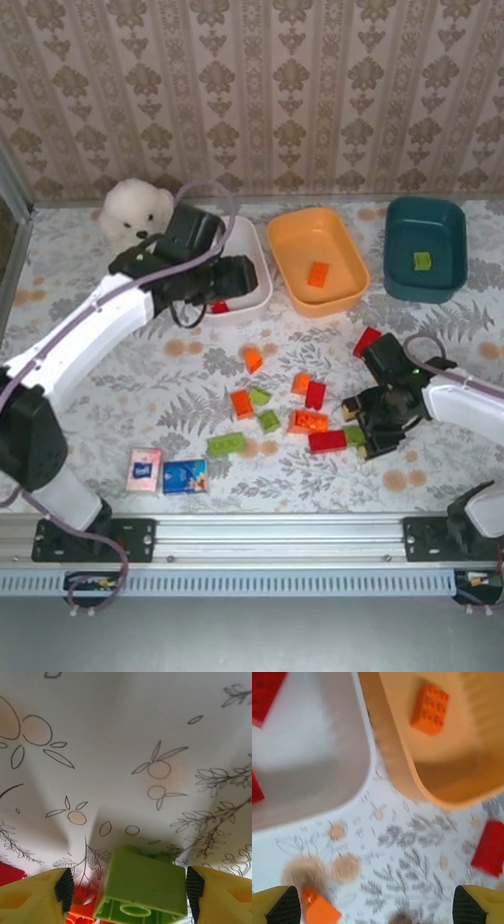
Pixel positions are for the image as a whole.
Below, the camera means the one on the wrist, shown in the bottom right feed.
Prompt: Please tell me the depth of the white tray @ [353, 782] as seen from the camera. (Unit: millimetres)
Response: 249

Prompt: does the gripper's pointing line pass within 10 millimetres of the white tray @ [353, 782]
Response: No.

